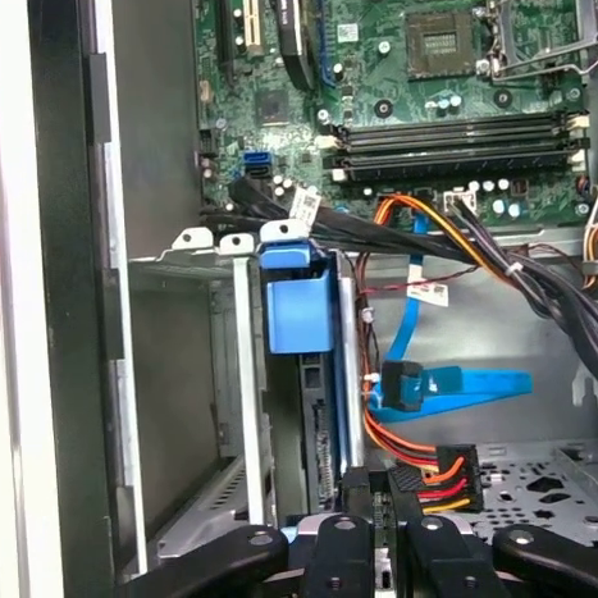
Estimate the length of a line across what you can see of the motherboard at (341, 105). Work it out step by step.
True span ≈ 24.2 cm
Edges: (200, 105), (583, 105)
Apparent span = 583 − 200 = 383 px
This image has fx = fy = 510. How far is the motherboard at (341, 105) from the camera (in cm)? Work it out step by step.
Depth = focal length × true span ÷ apparent span = 510 × 24.2 ÷ 383 = 32.2 cm
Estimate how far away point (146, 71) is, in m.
0.248
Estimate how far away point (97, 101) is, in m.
0.176
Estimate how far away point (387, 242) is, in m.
0.262
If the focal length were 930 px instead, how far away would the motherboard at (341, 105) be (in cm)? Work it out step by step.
Depth = focal length × true span ÷ apparent span = 930 × 24.2 ÷ 383 = 58.8 cm
